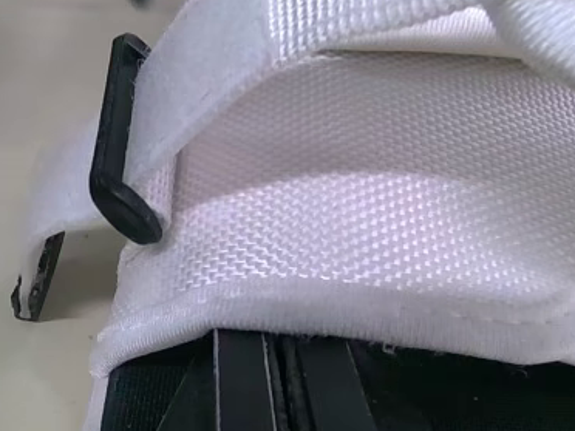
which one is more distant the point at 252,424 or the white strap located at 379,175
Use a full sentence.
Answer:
In this photo, of the point at 252,424 and the white strap located at 379,175, the more distant one is the white strap located at 379,175.
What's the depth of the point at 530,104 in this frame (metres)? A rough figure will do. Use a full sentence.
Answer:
Along the camera's viewing axis, the point at 530,104 is 0.10 metres out.
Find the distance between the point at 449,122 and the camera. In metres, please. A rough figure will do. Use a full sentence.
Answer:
From the lens, the point at 449,122 is about 0.09 metres away.
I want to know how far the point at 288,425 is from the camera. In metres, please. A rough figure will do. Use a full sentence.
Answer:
From where the picture was taken, the point at 288,425 is about 0.06 metres away.
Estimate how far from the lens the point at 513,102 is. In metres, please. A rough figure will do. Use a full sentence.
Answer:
The distance from the camera to the point at 513,102 is 0.10 metres.
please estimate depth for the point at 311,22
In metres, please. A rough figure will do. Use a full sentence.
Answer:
Measured from the camera, the point at 311,22 is 0.07 metres away.
